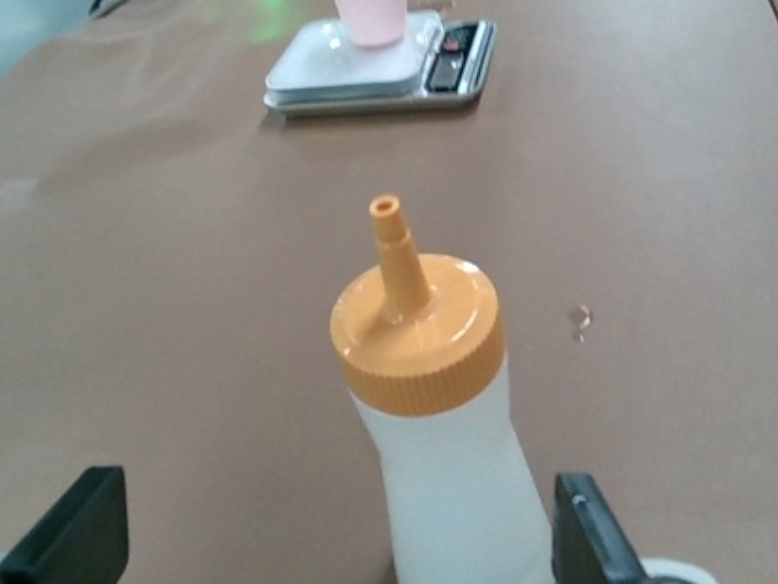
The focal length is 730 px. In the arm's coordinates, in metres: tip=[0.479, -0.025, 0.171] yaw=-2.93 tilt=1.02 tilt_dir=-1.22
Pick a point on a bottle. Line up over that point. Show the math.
Bottle: pixel (417, 326)
Spot straight below the gripper: below the picture
Offset right in the picture ≈ 0.015 m
Offset up in the picture ≈ 0.057 m
Picture right, in the arm's axes = (cos(yaw), sin(yaw)) = (cos(-2.93), sin(-2.93)) = (-0.978, -0.210)
Picture up, in the arm's axes = (-sin(yaw), cos(yaw)) = (0.210, -0.978)
Move = offset right × picture right + offset up × picture up = 0.015 × (-0.978, -0.210) + 0.057 × (0.210, -0.978) = (-0.003, -0.059) m
Target = tip + move = (0.479, -0.025) + (-0.003, -0.059) = (0.476, -0.084) m
Length of the move = √((-0.003)² + (-0.059)²) = 0.059 m
Lined up before the move (within 0.02 m)? 0.059 ≥ 0.02, so no
